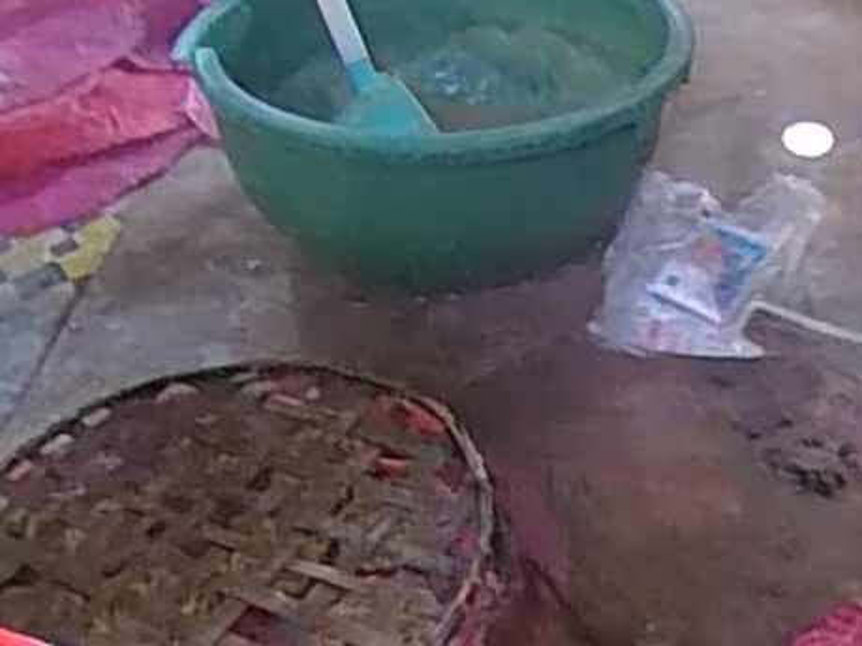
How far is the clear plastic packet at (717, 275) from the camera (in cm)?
118.4
